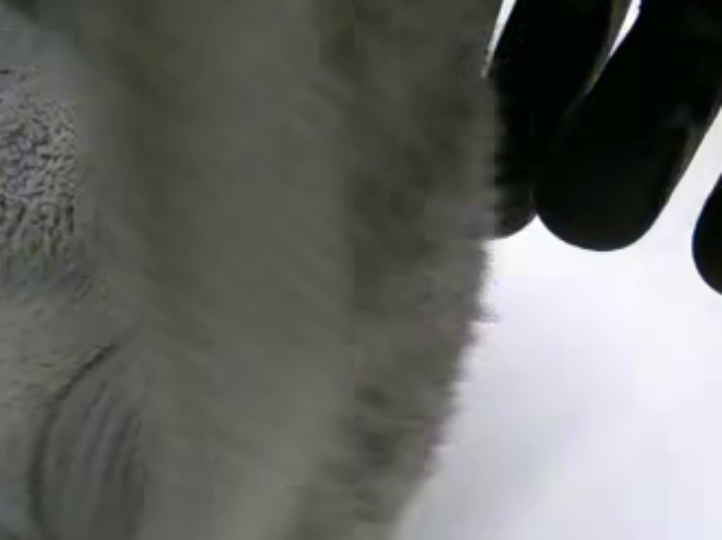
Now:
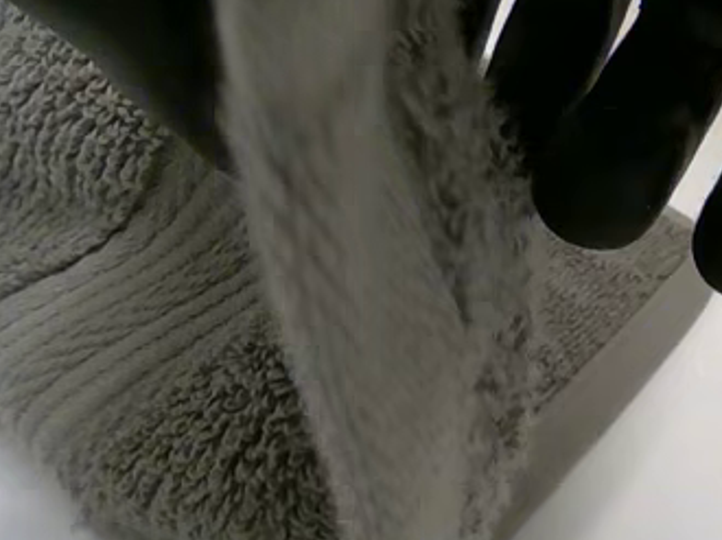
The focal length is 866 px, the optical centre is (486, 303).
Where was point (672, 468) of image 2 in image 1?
[597, 504]
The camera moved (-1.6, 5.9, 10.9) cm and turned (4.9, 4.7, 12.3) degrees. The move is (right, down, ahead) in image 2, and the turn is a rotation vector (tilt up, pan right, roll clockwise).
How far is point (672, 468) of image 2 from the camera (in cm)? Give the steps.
In image 1: (597, 504)
Lens distortion: small
Corrected for the turn = (597, 504) rotated by (-4.9, -4.7, -12.3) degrees = (576, 560)
Shift in x = 576 - 672 = -96 px
Pixels from centre = 576 - 486 = 90 px
Depth = (focal length * move right - pixels from centre * move ahead) / shift = (866 * (-1.6) - 90 * 10.9) / (-96) = (-1385.6 - 981) / (-96) = -2366.6 / (-96) = 24.7 cm
